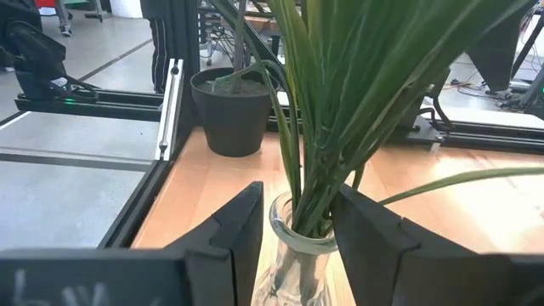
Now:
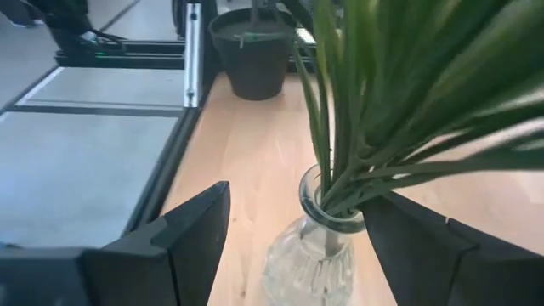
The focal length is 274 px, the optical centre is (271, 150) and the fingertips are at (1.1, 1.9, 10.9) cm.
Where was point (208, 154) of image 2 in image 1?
[178, 209]
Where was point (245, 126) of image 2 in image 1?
[219, 182]
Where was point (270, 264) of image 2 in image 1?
out of view
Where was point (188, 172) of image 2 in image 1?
[154, 226]
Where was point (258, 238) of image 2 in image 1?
out of view
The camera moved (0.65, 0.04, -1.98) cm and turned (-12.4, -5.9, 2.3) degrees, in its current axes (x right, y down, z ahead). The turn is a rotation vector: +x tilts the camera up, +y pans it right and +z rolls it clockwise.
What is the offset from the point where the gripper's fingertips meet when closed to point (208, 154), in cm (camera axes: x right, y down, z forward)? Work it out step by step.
Match in image 1: (178, 209)
Lens distortion: small
Without the rotation = (178, 209) rotated by (12.4, 5.9, -2.3) degrees = (211, 151)
Parallax in x = 211 - 208 = 3 px, too small to triangulate
Depth ≈ 33.1 cm
Right of the camera = (x - centre x) × depth / focal length = (208 - 271) × 33.1 / 274 = -7.6 cm
Down from the camera = (y - centre y) × depth / focal length = (154 - 150) × 33.1 / 274 = 0.5 cm
From the fingertips = (right, down, depth) - fingertips = (-7.6, 0.5, 33.1) - (1.1, 1.9, 10.9) = (-8.7, -1.4, 22.2) cm
Between the fingers? no
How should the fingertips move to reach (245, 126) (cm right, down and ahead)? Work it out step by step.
Match in image 1: (219, 182)
Lens distortion: small
Without the rotation = (219, 182) rotated by (12.4, 5.9, -2.3) degrees = (248, 124)
Parallax in x = 248 - 245 = 3 px, too small to triangulate
Depth ≈ 36.4 cm
Right of the camera = (x - centre x) × depth / focal length = (245 - 271) × 36.4 / 274 = -3.5 cm
Down from the camera = (y - centre y) × depth / focal length = (126 - 150) × 36.4 / 274 = -3.2 cm
From the fingertips = (right, down, depth) - fingertips = (-3.5, -3.2, 36.4) - (1.1, 1.9, 10.9) = (-4.6, -5.1, 25.5) cm
Between the fingers? no
